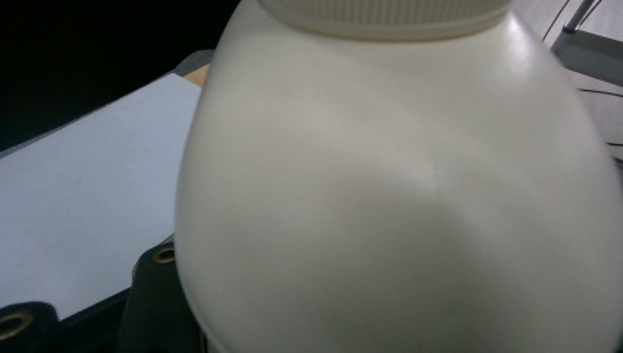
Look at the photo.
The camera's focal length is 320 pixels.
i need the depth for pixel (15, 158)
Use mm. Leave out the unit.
327
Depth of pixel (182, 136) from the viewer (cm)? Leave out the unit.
35.6
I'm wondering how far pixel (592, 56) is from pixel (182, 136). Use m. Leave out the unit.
1.524
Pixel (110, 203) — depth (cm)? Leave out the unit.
29.5
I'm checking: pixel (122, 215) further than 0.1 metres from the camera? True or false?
True
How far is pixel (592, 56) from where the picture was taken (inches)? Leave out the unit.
47.1
